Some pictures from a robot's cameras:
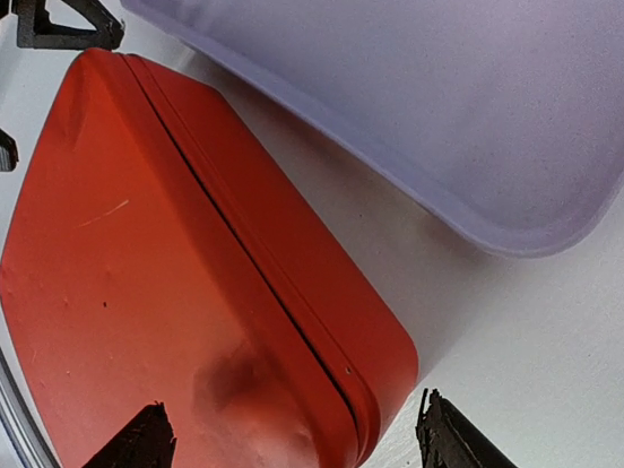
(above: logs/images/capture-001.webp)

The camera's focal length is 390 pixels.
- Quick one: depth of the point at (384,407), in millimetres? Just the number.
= 100
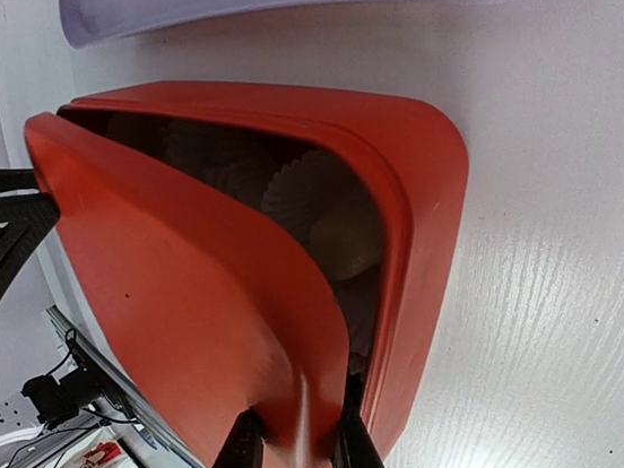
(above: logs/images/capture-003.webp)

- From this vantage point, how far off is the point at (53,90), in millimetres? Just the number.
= 289
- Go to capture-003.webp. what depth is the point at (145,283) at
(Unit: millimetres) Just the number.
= 94
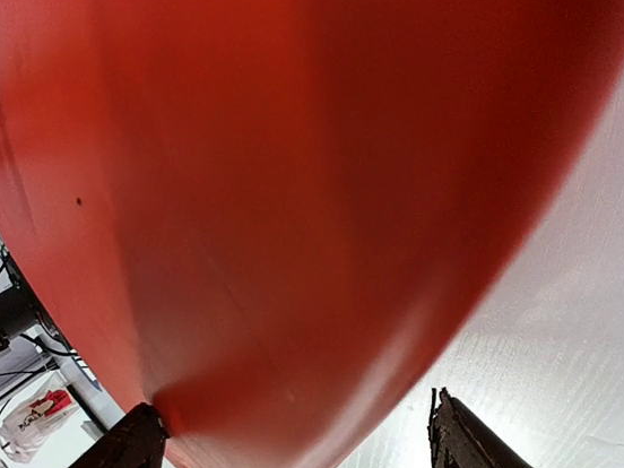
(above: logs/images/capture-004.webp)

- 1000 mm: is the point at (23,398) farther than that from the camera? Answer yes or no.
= No
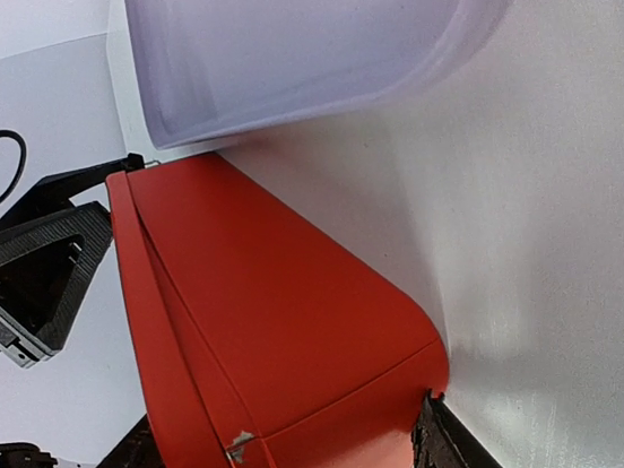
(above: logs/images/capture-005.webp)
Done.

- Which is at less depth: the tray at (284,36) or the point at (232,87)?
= tray at (284,36)
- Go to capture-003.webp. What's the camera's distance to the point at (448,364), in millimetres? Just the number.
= 153
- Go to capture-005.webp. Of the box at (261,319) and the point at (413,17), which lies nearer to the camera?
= point at (413,17)
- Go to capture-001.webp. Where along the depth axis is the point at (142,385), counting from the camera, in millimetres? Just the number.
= 112
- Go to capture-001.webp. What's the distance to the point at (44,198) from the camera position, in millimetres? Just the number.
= 146
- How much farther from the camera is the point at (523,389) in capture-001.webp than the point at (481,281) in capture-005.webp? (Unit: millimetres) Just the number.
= 41
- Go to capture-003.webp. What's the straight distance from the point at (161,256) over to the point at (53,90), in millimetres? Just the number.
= 328
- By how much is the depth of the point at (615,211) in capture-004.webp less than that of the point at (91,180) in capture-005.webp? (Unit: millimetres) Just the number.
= 141
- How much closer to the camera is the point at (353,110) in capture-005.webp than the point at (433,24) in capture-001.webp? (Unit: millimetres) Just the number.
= 37
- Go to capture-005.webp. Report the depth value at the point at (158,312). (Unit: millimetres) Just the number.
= 96
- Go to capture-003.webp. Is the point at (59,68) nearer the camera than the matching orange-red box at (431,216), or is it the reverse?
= matching orange-red box at (431,216)
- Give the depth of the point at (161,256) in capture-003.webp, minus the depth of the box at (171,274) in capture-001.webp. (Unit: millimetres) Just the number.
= -27
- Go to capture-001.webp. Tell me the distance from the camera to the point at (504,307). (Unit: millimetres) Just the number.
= 125
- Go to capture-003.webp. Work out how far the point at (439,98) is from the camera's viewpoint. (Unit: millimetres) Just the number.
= 114
